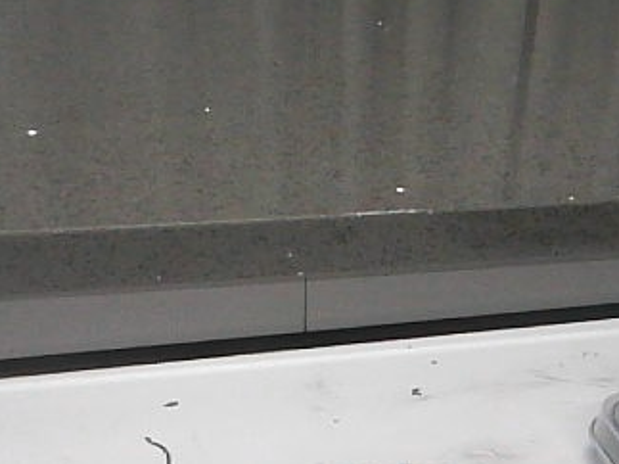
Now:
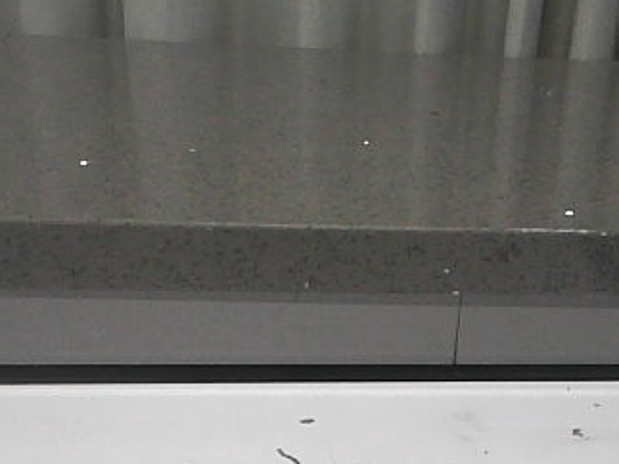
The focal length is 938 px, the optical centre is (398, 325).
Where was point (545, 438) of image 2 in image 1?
[388, 401]
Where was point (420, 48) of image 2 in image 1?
out of view
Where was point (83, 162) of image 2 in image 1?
out of view
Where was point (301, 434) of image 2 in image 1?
[166, 419]
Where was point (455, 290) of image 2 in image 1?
[299, 271]
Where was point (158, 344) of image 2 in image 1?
[19, 341]
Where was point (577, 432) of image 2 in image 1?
[416, 392]
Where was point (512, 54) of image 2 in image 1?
out of view
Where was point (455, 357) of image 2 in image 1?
[304, 326]
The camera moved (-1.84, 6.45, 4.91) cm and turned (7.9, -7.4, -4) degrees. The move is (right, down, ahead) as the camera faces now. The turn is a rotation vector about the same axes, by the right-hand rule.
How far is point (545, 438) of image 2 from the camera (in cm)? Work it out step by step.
In image 1: (388, 401)
Lens distortion: small
Corrected for the turn = (388, 401) rotated by (-7.9, 7.4, 4) degrees = (501, 538)
Disparity in y = 538 - 438 = 100 px
Pixels from centre = 538 - 325 = 213 px
Depth = (focal length * move down - pixels from centre * move ahead) / disparity = (938 * 6.45 - 213 * 4.91) / 100 = (6050.1 - 1045.83) / 100 = 5004.27 / 100 = 50.0 cm
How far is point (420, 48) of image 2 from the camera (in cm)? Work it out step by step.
In image 1: out of view, so can't triangulate
Estimated depth ~ 110.5 cm
